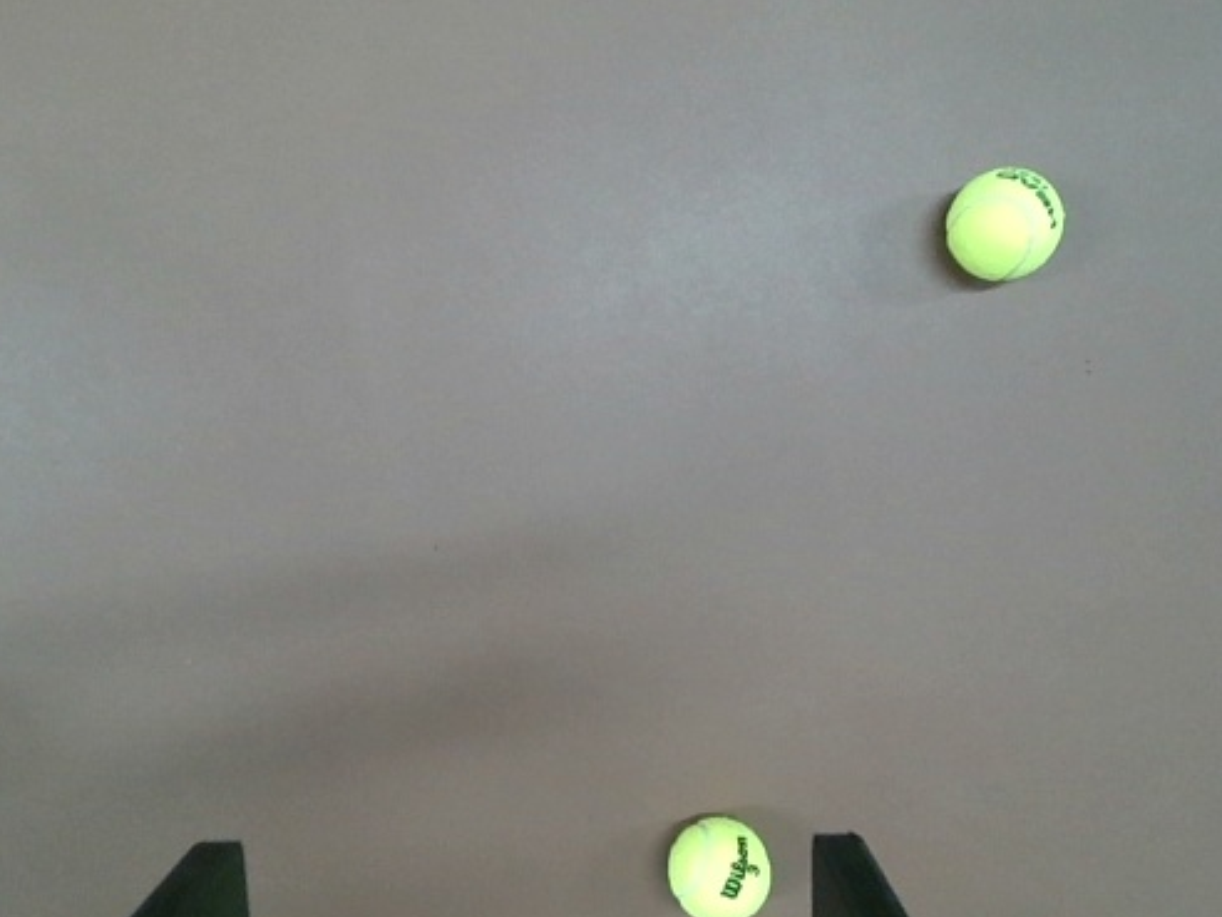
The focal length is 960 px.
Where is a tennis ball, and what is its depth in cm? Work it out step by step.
Position in the image: (1004, 217)
Opposite edges: (947, 223), (1064, 223)
Apparent span = 1064 - 947 = 117 px
True span: about 6.6 cm
Depth = focal length * true span / apparent span = 960 * 6.6 / 117 = 54.2 cm
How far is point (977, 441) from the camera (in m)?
0.639
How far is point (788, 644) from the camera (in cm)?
65.7
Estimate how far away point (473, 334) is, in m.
0.628
